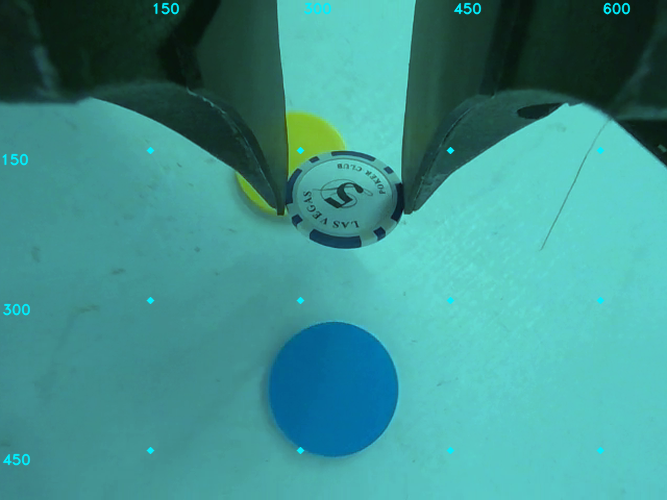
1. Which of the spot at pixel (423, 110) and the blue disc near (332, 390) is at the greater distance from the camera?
The blue disc near (332, 390)
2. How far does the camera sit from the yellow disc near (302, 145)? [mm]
203 millimetres
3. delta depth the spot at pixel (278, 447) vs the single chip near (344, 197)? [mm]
24 millimetres
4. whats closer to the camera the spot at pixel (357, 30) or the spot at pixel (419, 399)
The spot at pixel (419, 399)
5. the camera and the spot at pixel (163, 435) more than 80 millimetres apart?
Yes
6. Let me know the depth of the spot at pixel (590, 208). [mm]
197 millimetres
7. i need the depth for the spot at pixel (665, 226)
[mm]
195 millimetres
